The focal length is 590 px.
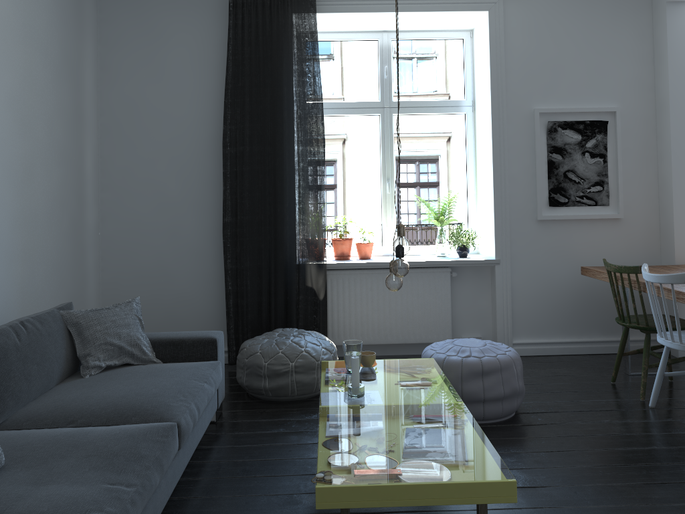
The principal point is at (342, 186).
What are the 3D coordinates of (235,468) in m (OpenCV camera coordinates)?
(-0.50, 1.33, 2.78)

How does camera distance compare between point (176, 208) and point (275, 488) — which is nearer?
point (275, 488)

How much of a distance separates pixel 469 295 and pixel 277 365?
1.86m

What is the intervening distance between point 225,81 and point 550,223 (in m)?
2.83

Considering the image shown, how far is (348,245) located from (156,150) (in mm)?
1715

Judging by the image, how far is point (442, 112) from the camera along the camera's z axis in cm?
520

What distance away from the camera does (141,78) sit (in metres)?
4.67

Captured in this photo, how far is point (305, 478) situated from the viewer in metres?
2.65

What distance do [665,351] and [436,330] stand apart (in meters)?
1.71

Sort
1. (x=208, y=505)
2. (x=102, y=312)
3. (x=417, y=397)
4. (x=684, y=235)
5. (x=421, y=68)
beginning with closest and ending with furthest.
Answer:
(x=208, y=505) < (x=102, y=312) < (x=684, y=235) < (x=421, y=68) < (x=417, y=397)

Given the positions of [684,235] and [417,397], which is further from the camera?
[417,397]

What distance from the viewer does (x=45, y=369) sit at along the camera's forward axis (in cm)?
279

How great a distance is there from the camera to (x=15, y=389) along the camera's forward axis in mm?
2533

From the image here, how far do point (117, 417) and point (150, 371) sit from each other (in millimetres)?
588

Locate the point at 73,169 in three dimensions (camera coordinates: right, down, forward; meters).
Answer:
(-1.91, -0.12, 4.19)

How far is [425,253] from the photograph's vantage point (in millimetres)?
5165

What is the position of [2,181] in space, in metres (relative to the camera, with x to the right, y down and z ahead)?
(-1.89, -0.03, 3.26)

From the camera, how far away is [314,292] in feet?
14.8

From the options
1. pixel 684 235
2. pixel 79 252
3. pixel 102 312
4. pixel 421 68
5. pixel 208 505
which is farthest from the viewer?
pixel 421 68

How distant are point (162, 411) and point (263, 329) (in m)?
2.02

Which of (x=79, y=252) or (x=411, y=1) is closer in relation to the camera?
(x=79, y=252)

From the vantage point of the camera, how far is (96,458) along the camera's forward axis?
2023 mm

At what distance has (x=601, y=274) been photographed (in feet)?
13.7
